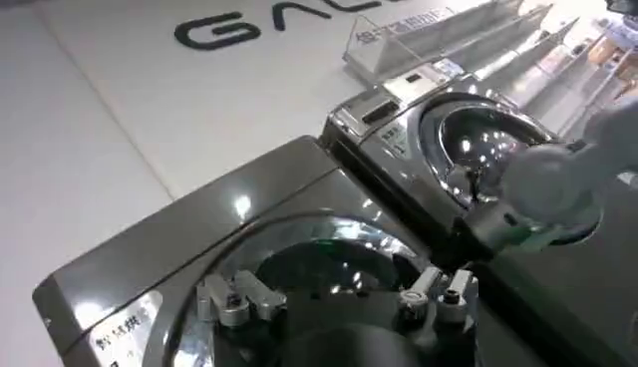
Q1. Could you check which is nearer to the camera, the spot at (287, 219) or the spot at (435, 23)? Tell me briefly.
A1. The spot at (287, 219) is closer.

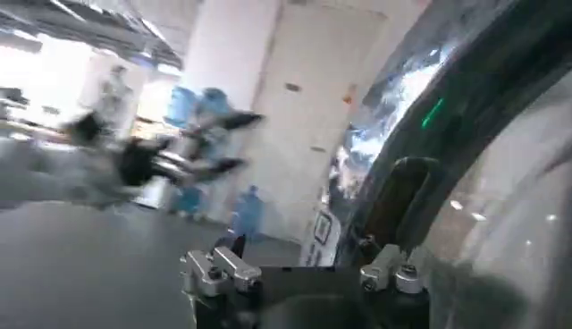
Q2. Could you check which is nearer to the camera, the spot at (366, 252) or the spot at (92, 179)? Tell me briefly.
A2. The spot at (366, 252) is closer.

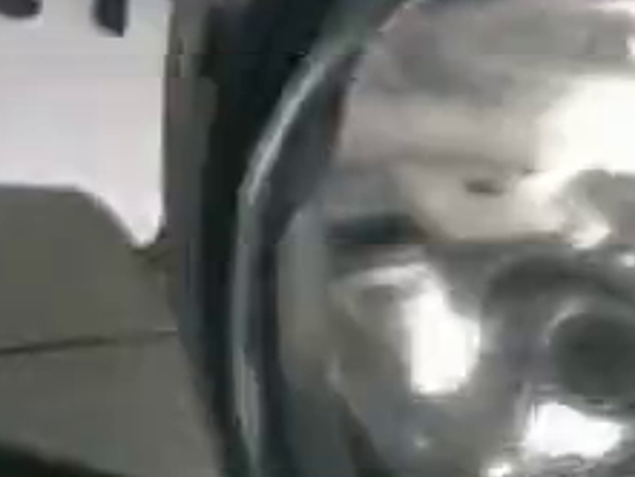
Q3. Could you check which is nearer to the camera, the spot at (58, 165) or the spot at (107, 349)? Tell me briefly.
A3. The spot at (107, 349) is closer.

